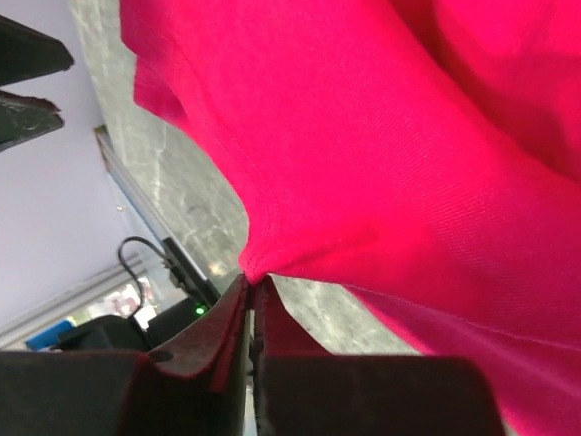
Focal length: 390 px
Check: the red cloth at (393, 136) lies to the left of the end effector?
nope
